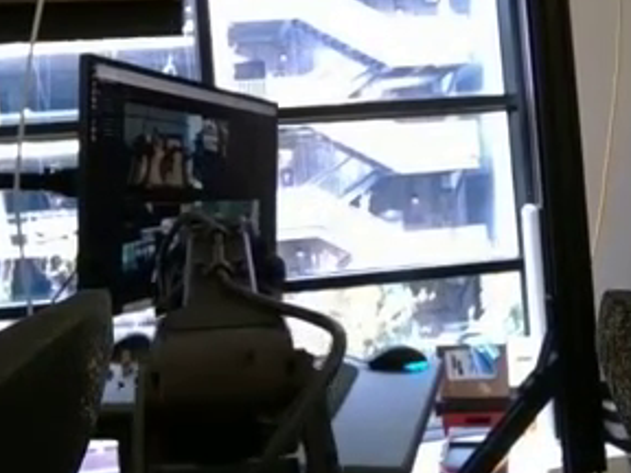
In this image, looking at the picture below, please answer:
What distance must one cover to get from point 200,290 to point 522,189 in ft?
11.826

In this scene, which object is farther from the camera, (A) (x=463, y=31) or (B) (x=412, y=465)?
(A) (x=463, y=31)

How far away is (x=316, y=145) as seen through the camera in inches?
143.02

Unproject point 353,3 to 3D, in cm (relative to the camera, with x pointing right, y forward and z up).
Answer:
(19.6, 361.0, 120.9)

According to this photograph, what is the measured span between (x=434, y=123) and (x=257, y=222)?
2481 millimetres

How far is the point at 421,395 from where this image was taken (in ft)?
4.238

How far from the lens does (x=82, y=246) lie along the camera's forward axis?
0.945m

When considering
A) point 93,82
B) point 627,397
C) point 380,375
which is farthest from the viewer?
point 380,375

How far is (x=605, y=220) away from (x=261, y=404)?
3.604 m

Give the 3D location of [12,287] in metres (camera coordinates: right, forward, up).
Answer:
(-1.434, 3.300, -0.241)

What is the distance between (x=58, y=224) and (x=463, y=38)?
2.270 meters

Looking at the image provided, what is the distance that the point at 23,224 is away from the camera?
10.831 feet

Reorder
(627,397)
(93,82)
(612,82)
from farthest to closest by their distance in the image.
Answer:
1. (612,82)
2. (93,82)
3. (627,397)

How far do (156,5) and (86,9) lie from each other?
0.338 meters

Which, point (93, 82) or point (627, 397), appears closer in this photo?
point (627, 397)

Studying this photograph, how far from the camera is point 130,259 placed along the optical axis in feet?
3.408

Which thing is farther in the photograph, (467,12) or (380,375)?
(467,12)

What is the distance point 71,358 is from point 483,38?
390.6 centimetres

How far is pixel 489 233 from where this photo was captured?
12.519 ft

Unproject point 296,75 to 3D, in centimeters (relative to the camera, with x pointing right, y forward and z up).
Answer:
(-9.8, 358.4, 82.6)

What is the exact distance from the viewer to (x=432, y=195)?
3.754 metres

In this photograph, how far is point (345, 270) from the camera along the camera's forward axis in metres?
3.685

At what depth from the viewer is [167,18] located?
3.398 metres
